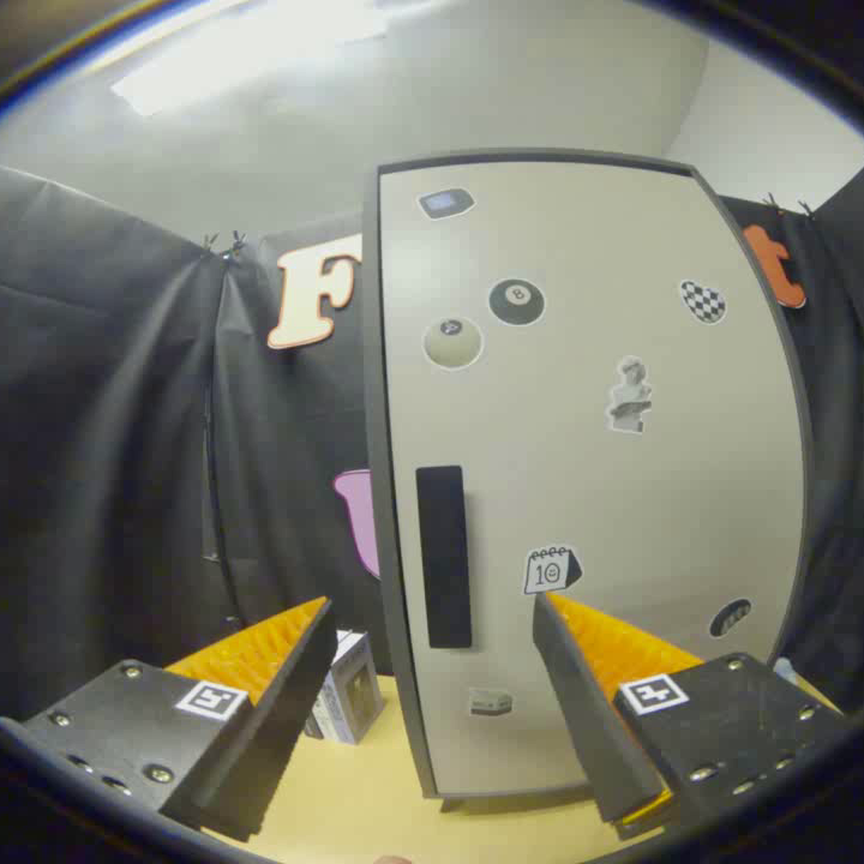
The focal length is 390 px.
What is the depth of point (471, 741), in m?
0.263
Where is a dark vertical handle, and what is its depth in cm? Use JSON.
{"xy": [443, 557], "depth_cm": 27.1}
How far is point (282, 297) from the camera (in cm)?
94.4
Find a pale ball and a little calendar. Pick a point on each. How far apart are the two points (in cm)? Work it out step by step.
Pale ball: pixel (453, 342), depth ≈ 29.4 cm
Little calendar: pixel (550, 571), depth ≈ 26.6 cm
Difference in the image plane ≈ 20.9 cm
Depth difference = 29.4 − 26.6 = 2.8 cm
Total distance = √(difference in the image plane² + depth difference²) = √(20.9² + 2.8²) = 21.1 cm
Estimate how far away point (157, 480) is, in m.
0.805
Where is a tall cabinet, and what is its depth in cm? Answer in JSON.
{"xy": [587, 480], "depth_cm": 26.8}
